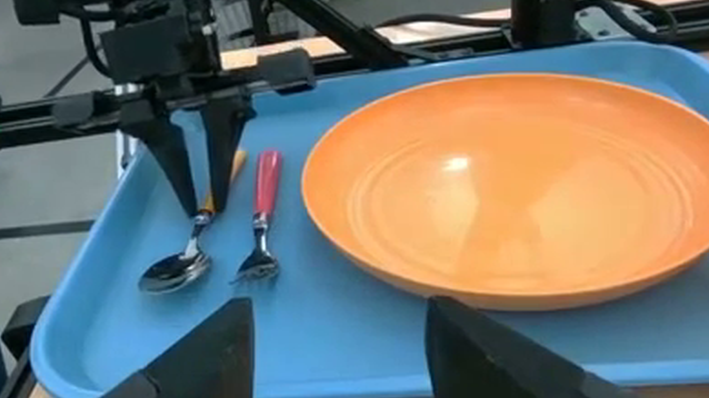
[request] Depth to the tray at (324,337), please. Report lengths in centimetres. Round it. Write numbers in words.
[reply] thirty centimetres
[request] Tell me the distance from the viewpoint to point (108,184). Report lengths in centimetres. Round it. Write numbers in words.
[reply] two hundred eleven centimetres
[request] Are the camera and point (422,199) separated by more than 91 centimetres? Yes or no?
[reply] no
